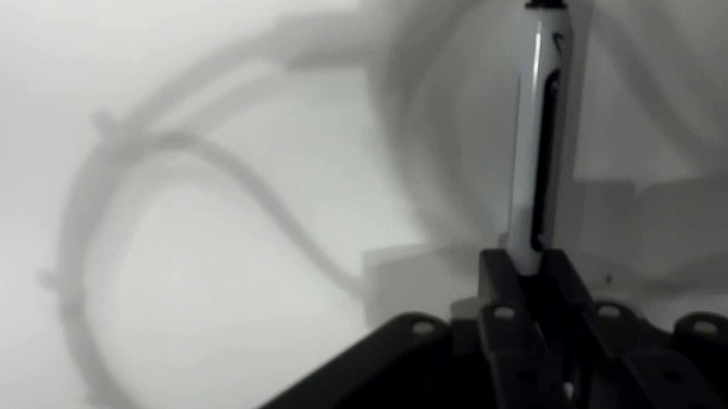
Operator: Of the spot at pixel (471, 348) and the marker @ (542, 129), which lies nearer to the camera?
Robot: the spot at pixel (471, 348)
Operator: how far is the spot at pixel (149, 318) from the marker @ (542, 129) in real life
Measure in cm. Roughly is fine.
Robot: 14 centimeters
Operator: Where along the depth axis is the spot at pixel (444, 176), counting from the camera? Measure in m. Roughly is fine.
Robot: 0.17 meters
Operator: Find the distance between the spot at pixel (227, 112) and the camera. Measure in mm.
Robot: 172 millimeters
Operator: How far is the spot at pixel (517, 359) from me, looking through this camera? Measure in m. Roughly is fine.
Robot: 0.10 meters
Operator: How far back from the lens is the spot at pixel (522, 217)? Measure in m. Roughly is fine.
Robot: 0.16 meters
